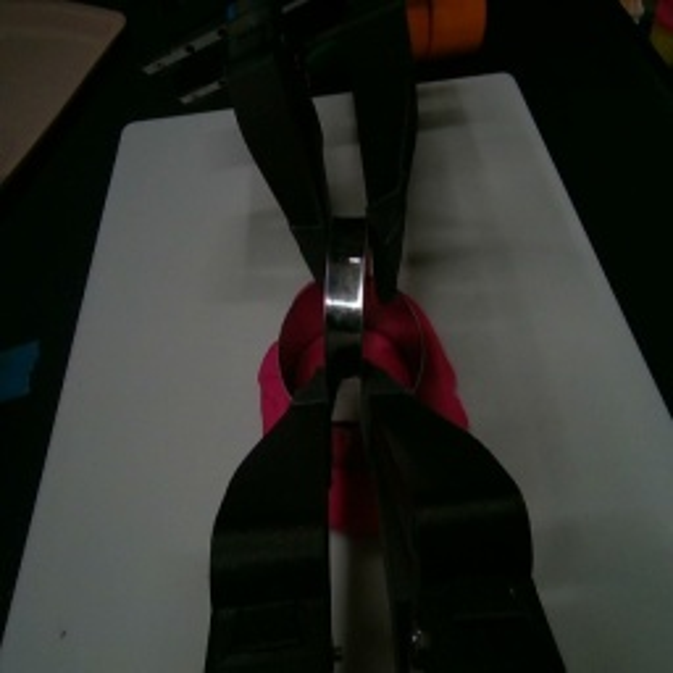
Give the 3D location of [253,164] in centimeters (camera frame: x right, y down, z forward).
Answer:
(-4.3, -6.8, 21.3)

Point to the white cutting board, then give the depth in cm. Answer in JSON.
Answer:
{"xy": [156, 343], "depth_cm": 17.4}

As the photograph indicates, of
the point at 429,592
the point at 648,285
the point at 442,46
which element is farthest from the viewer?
the point at 442,46

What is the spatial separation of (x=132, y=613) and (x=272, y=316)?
95mm

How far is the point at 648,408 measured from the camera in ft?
0.508

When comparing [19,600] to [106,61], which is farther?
[106,61]

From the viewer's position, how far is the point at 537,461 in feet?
0.488

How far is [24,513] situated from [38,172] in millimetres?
143

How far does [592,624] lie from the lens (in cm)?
12.8

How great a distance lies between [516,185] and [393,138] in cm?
9.4

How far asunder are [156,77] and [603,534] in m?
0.283

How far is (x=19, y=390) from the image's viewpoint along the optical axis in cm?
16.8

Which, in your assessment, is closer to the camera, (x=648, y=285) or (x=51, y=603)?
(x=51, y=603)

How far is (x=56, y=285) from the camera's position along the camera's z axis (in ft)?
0.620

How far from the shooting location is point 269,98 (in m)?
0.137

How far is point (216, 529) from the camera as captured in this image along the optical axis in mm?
73

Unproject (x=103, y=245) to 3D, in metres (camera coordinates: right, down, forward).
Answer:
(-0.112, -0.033, 0.196)

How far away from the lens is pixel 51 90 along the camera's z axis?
0.807ft
